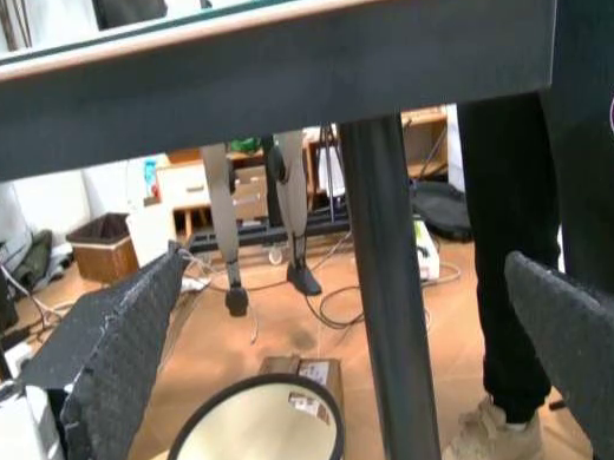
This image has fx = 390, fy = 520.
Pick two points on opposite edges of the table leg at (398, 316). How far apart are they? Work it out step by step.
Real span ≈ 3.9 cm
Opposite edges: (365, 320), (423, 313)
Span in pixels = √((423 - 365)² + (320 - 313)²) = 58 px
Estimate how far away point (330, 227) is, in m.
2.093
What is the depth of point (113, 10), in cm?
233.0
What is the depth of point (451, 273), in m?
1.630
